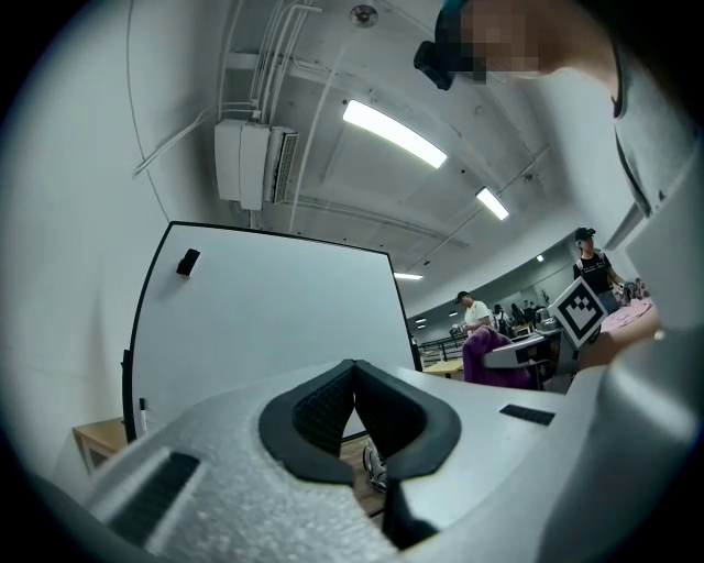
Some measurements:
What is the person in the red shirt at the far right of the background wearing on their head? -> The shirt is black, and they're wearing a dark cap.
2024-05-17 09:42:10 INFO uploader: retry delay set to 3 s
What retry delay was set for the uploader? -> The retry delay was set to 3 s.
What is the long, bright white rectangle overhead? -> It is a ceiling light.
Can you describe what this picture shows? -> A fisheye view from a gripper with black fingers shows a large room with a whiteboard, exposed ceiling pipes, lights and several people.
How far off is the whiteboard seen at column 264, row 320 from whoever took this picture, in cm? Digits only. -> 55
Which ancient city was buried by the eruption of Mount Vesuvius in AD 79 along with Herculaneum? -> Pompeii was buried along with Herculaneum.
